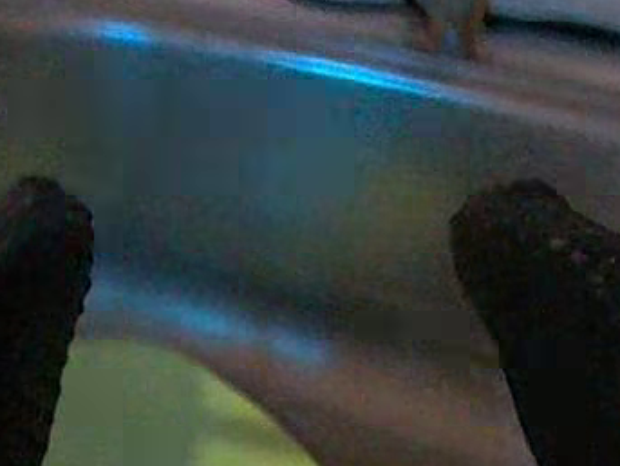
Query: Roughly how far is pixel (141, 407) from pixel (176, 82) in the actual scene?
A: 15.6 centimeters
B: 26.7 centimeters
C: 9.1 centimeters
D: 45.6 centimeters
Result: A: 15.6 centimeters
Query: Compute the depth of pixel (141, 407) in camera coordinates.
A: 69.9 centimeters
B: 35.0 centimeters
Result: B: 35.0 centimeters
Query: the depth at pixel (470, 208)?
A: 10.3 centimeters
B: 15.0 centimeters
C: 21.8 centimeters
D: 31.7 centimeters
Result: A: 10.3 centimeters
Query: how much deeper in the frame is pixel (176, 82) than pixel (514, 233)
A: 40.9 centimeters
B: 25.1 centimeters
Result: B: 25.1 centimeters
Query: Find the distance between pixel (244, 313) and the camera.
A: 25.9 centimeters
B: 17.4 centimeters
C: 38.5 centimeters
D: 11.7 centimeters
Result: C: 38.5 centimeters
Query: what depth is pixel (31, 210) at
A: 8.6 centimeters
B: 4.1 centimeters
Result: A: 8.6 centimeters
Query: What's the z-distance of pixel (384, 432) from the camera?
A: 54.7 centimeters
B: 23.4 centimeters
C: 15.3 centimeters
D: 35.8 centimeters
Result: D: 35.8 centimeters
